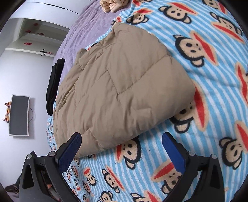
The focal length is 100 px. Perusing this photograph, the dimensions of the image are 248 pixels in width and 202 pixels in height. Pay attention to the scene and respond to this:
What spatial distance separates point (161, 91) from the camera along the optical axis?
110 millimetres

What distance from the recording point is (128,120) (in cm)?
13.9

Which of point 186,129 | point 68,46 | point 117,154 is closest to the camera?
point 186,129

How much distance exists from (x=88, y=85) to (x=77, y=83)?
2.31 inches

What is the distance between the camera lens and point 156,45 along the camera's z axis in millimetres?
124

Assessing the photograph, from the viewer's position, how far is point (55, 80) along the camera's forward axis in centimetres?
59.4

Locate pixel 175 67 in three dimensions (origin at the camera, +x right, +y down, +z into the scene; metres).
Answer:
(0.071, -0.050, 0.102)

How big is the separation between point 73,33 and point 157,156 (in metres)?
1.072

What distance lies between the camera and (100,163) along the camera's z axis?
233mm

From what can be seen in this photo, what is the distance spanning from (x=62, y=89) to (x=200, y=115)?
42.4 cm

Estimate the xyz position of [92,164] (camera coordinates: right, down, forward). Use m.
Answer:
(-0.097, 0.193, 0.260)

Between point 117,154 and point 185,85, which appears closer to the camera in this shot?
point 185,85

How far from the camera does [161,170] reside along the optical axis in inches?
5.15

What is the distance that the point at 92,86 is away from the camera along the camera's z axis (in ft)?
0.670

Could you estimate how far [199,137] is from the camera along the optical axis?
100 mm

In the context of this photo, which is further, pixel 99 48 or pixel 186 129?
pixel 99 48

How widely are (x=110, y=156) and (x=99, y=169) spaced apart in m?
0.080
